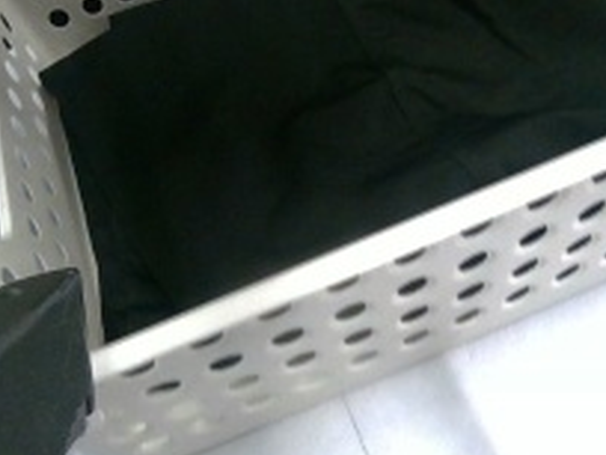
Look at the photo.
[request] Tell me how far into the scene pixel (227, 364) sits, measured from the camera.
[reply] 5.6 in
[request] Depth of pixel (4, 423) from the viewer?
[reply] 2.8 in
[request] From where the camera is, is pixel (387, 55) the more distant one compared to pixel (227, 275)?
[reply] yes
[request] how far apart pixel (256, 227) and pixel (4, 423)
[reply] 5.4 in
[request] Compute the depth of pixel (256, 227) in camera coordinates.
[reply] 8.1 in
